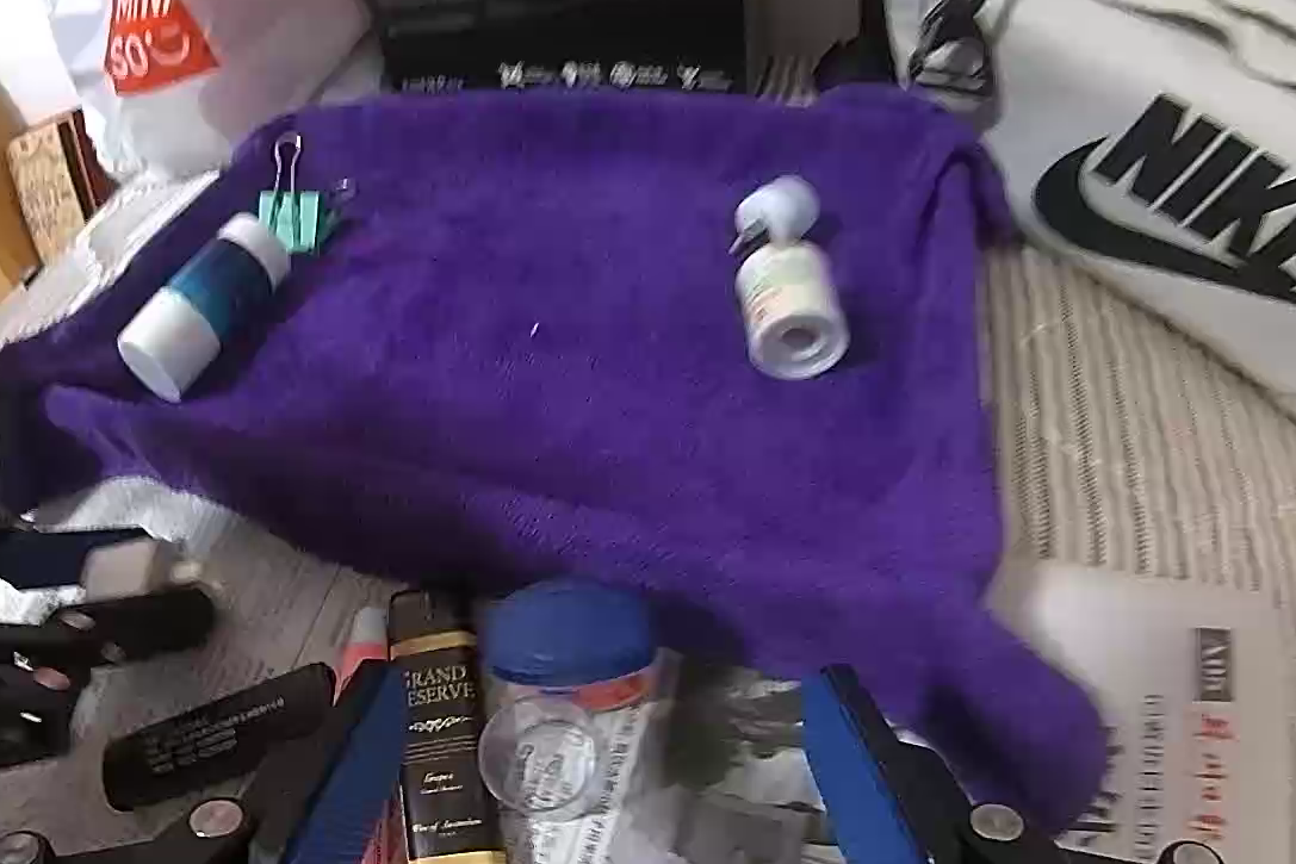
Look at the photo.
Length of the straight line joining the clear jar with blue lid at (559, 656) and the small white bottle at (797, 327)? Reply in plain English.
Roughly 0.118 m.

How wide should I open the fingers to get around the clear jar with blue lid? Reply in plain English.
About 0.038 m.

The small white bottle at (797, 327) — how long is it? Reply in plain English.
Best guess, 0.041 m.

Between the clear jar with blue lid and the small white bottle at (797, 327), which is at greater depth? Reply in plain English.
The small white bottle, I'd say.

